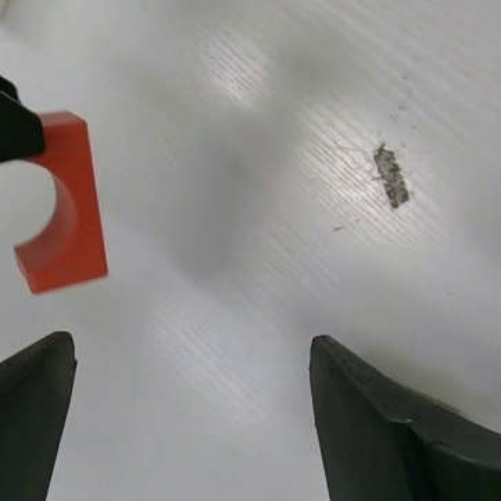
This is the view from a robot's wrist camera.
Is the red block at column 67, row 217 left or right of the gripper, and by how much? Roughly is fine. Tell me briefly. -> Something like 2 in left.
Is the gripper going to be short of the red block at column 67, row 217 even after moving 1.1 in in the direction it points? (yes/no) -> Yes.
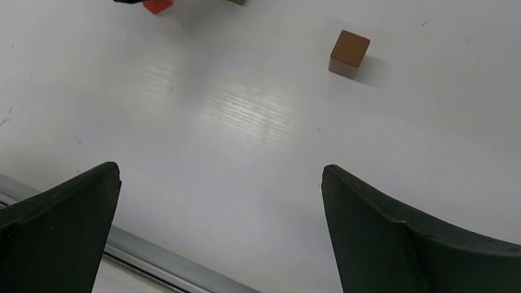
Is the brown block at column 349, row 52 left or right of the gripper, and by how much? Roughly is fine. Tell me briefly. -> Something like 5 in right.
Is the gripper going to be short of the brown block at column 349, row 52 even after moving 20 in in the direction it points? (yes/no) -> No.
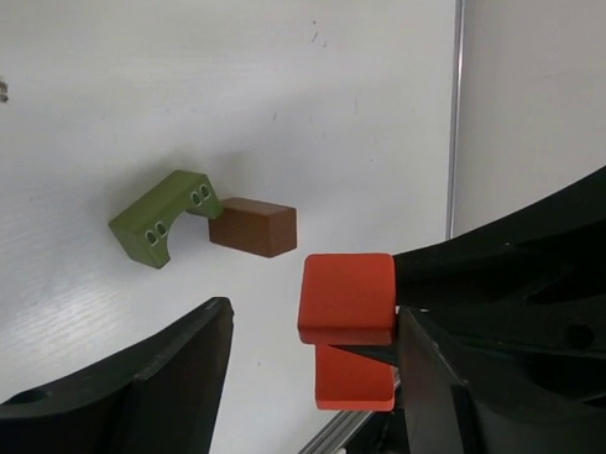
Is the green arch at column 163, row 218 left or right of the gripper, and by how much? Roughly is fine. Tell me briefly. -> Something like 4 in left.
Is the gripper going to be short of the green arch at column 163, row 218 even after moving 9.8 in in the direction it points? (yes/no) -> No.
